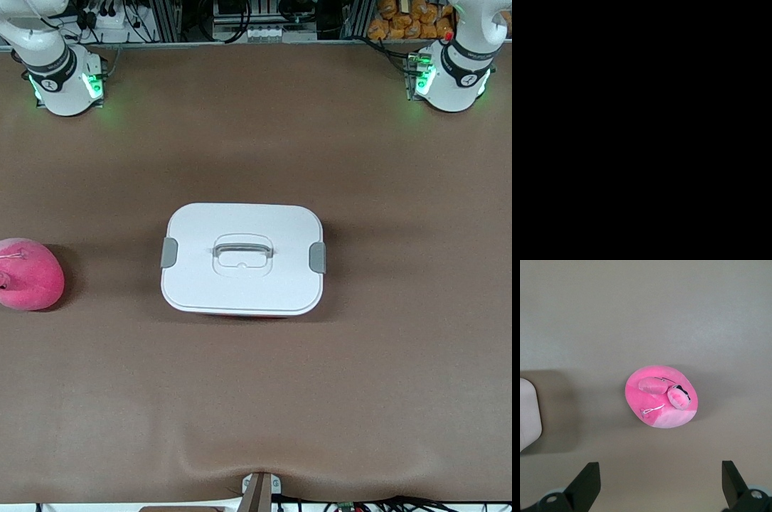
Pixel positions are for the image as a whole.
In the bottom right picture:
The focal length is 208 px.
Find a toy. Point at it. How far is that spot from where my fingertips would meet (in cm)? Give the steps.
Where the fingertips would meet: at (660, 465), depth ≈ 16.4 cm
Toy: at (662, 396), depth ≈ 43.8 cm
Forward = object depth - fingertip depth = 43.8 - 16.4 = 27.4 cm
Right of the fingertips ≈ -1.6 cm
Down from the fingertips ≈ -4.4 cm
Total distance = √(forward² + right² + down²) = √(27.4² + (-1.6)² + (-4.4)²) = 27.8 cm
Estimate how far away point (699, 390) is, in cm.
58.9
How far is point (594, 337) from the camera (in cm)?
57.5
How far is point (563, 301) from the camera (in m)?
0.562
